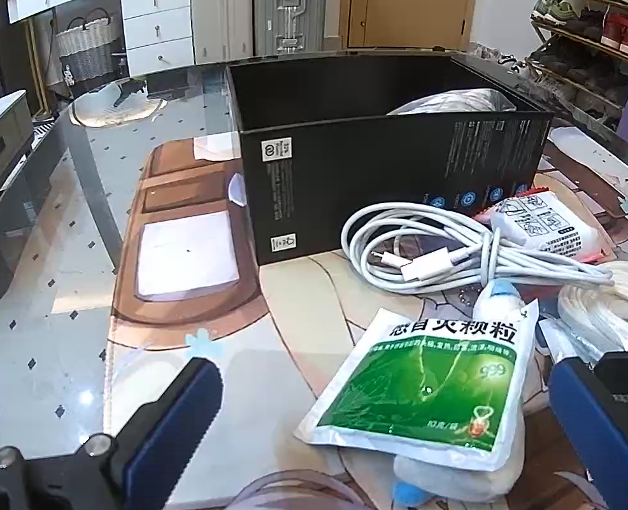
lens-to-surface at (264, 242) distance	19 cm
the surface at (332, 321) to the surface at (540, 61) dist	193 cm
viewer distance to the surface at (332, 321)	18 cm
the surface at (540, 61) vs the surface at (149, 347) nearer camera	the surface at (149, 347)
